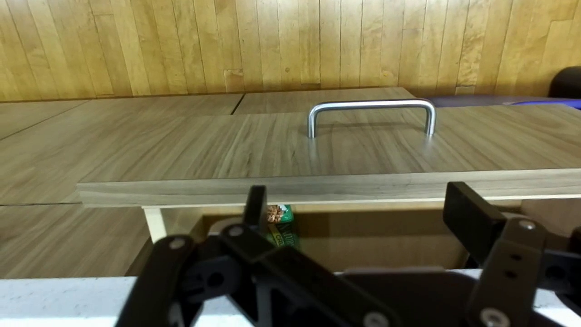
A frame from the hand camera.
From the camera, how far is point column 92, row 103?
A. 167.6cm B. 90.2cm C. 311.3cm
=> B
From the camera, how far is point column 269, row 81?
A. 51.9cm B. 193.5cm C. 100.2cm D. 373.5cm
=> C
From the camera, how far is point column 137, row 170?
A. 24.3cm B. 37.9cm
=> A
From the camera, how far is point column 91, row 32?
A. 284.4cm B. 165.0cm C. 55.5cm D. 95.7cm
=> D
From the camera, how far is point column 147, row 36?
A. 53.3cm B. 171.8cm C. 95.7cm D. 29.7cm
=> C
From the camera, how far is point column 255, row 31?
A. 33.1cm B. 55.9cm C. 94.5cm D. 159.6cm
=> C
